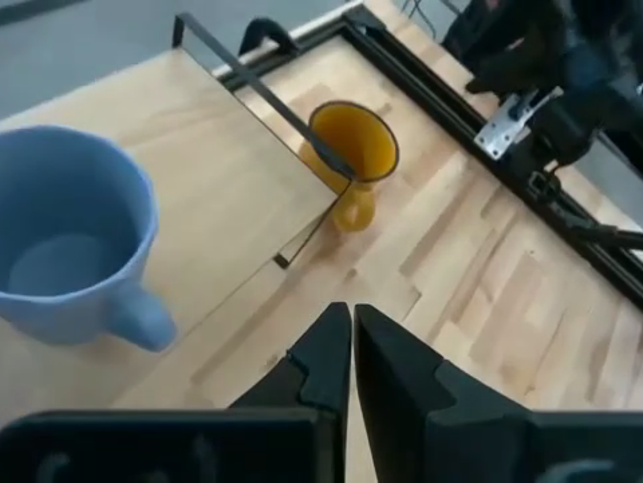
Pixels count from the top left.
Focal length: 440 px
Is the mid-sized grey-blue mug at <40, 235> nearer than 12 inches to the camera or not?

Yes

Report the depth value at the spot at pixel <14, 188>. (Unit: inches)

8.2 inches

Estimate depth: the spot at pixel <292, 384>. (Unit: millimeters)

64 millimeters

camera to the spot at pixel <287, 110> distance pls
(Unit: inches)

13.8 inches

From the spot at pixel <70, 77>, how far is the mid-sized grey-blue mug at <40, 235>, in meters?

1.519 meters

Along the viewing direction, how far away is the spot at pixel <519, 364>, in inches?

22.7 inches

